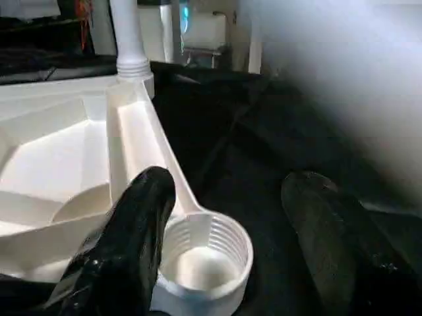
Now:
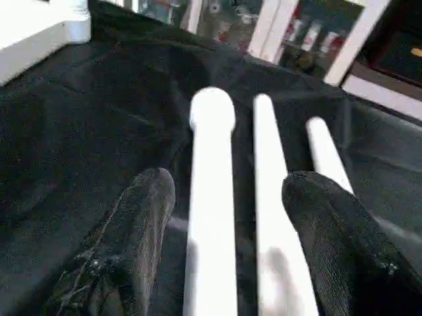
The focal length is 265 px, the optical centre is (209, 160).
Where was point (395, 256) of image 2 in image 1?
on the gripper
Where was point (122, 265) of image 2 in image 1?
on the gripper
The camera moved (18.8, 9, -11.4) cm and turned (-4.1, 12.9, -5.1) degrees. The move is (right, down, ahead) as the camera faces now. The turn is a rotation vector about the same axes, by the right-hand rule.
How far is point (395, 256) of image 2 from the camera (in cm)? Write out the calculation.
In image 1: it moves with the camera, so can't triangulate
Estimated depth ≈ 6.0 cm
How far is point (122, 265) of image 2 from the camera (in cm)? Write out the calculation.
In image 1: it moves with the camera, so can't triangulate
Estimated depth ≈ 6.3 cm
